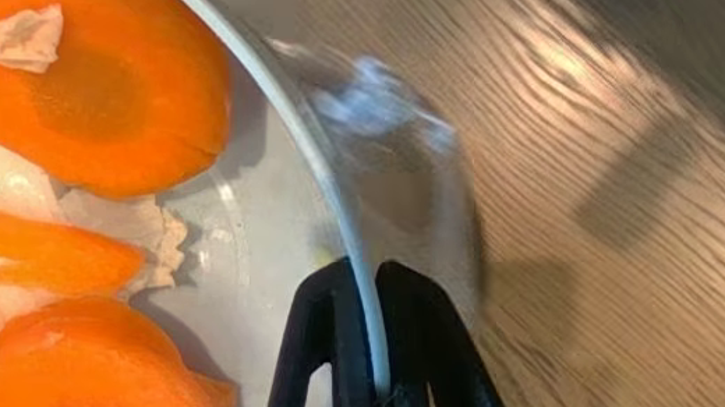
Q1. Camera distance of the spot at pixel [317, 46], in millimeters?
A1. 562 mm

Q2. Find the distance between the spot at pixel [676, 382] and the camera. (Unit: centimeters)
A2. 52 cm

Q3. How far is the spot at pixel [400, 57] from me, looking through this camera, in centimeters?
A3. 55 cm

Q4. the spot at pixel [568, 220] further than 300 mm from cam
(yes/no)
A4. Yes

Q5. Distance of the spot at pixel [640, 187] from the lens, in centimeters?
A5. 53 cm

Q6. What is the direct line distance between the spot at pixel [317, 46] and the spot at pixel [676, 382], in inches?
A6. 11 in

